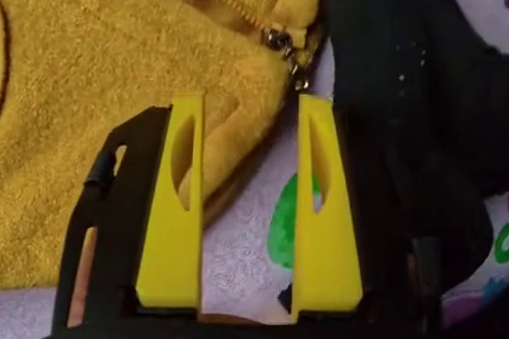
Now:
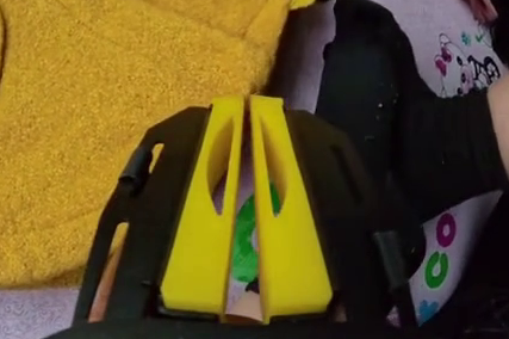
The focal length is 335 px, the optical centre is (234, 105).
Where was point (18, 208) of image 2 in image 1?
[45, 211]
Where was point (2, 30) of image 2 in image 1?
[3, 23]
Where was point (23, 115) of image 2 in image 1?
[37, 109]
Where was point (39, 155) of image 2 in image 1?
[60, 151]
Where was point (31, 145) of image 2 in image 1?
[50, 141]
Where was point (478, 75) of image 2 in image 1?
out of view
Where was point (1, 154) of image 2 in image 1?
[21, 154]
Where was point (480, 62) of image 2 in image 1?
out of view
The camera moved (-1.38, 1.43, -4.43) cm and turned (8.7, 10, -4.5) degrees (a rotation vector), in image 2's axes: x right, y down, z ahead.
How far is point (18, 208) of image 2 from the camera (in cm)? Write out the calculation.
Same point in image 1: (45, 211)
Lens distortion: too large to triangulate
Depth ≈ 21.9 cm
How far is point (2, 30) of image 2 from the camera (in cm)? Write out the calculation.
Same point in image 1: (3, 23)
Lens distortion: too large to triangulate
Depth ≈ 23.7 cm
